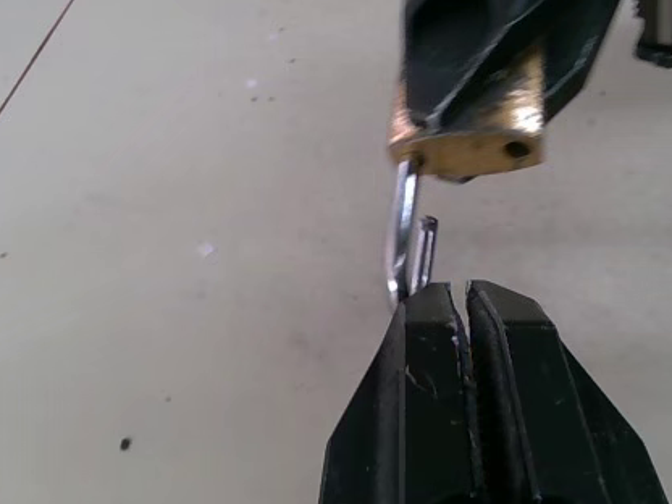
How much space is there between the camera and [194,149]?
9.50 inches

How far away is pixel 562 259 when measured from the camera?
0.640 ft

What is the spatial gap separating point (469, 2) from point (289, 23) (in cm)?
21.8

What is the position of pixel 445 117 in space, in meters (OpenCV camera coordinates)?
(0.015, -0.019, 0.087)

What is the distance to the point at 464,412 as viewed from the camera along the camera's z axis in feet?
0.21

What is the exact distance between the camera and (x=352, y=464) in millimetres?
64

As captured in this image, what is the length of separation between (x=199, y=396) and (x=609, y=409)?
0.13 meters

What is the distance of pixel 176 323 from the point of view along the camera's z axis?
0.19 meters

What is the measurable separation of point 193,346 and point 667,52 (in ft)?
0.48

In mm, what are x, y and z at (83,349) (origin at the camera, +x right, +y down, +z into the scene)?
(-71, 28, 188)

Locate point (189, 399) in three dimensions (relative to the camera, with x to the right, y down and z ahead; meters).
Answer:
(-0.039, 0.040, 0.174)

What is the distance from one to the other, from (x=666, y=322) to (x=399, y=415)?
14.3cm

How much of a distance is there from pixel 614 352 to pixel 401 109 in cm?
11.7

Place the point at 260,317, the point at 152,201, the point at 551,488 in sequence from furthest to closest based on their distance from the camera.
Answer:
the point at 152,201 > the point at 260,317 > the point at 551,488

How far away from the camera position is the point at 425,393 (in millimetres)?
67

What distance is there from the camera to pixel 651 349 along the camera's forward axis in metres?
0.17

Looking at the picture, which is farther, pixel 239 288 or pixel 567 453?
pixel 239 288

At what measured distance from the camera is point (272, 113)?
25.2 centimetres

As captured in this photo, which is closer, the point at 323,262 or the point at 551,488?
the point at 551,488

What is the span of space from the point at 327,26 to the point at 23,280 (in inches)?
6.58

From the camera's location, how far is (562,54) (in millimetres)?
96

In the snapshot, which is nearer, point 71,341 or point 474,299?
point 474,299

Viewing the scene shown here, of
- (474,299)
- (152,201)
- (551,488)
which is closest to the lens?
(551,488)
